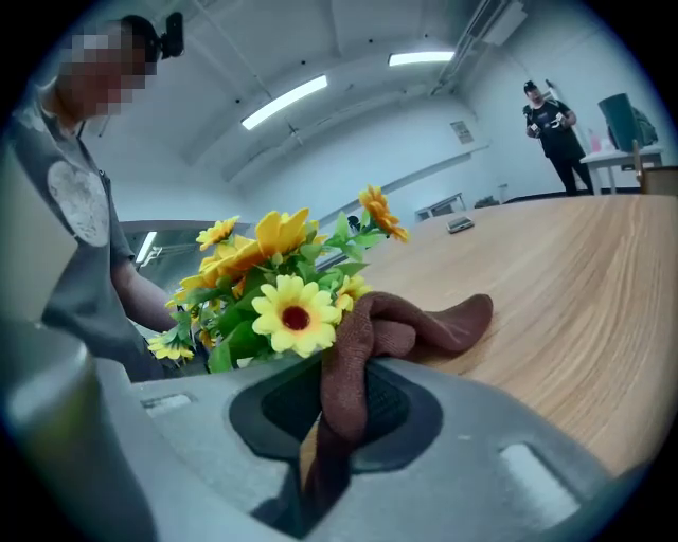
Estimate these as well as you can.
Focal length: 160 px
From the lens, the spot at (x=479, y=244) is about 0.28m away.
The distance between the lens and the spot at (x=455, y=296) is 0.18m.
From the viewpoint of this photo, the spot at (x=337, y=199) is 3.01m away.
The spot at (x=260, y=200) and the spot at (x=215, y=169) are 1.12m apart.
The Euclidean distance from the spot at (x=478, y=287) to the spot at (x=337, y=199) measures 3.20m.
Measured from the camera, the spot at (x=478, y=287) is 0.17m away.
